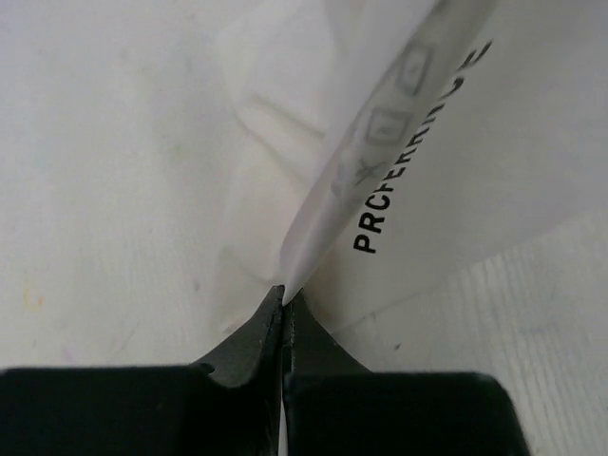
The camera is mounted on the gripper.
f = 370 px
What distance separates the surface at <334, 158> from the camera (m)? 0.144
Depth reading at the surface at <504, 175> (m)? 0.138
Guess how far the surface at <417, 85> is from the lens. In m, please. 0.131
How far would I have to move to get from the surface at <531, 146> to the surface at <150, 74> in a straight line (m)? 0.165
